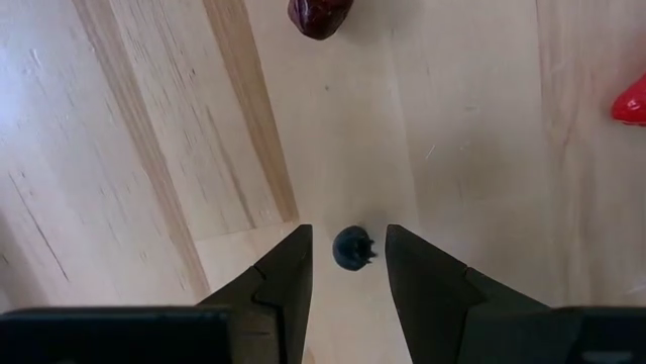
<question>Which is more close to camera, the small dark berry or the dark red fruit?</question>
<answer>dark red fruit</answer>
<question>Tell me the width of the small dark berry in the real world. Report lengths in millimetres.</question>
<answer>15</answer>
